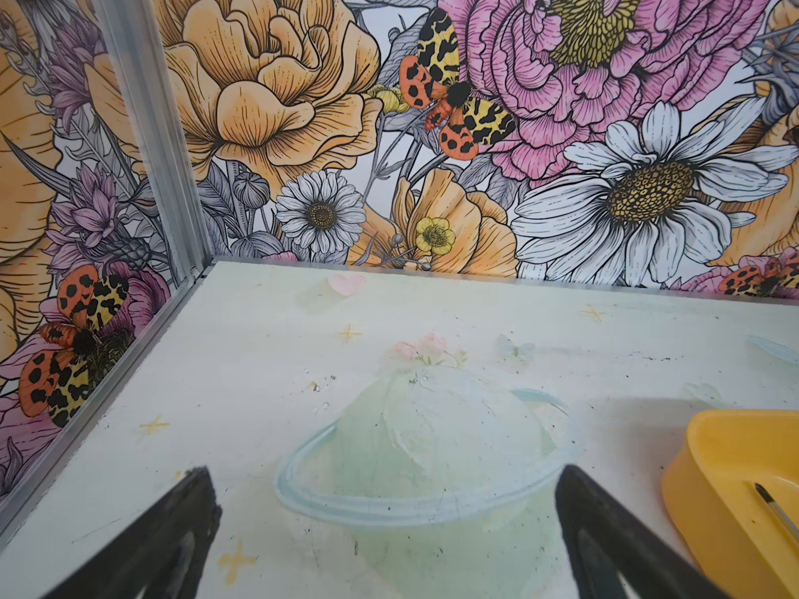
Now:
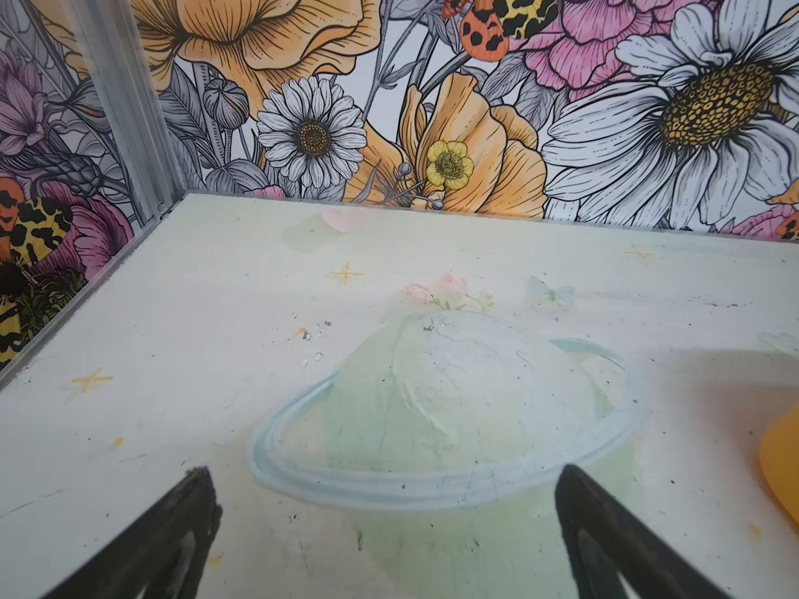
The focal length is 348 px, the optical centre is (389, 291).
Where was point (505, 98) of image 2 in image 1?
[478, 186]
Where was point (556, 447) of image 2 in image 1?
[507, 479]
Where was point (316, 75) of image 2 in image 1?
[325, 170]
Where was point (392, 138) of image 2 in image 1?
[387, 216]
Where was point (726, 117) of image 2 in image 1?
[659, 200]
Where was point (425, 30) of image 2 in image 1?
[411, 138]
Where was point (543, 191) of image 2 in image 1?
[514, 256]
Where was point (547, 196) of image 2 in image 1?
[518, 260]
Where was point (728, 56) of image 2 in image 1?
[653, 157]
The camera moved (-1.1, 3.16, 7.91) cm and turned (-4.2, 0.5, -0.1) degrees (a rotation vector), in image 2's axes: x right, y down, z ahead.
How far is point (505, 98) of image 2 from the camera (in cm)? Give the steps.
Match in image 1: (478, 186)
Lens distortion: small, but non-square pixels can throw off triangulation
Estimated depth ≈ 38.4 cm
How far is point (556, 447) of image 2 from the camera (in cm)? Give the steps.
Match in image 1: (507, 479)
Lens distortion: small, but non-square pixels can throw off triangulation
Estimated depth ≈ 22.0 cm
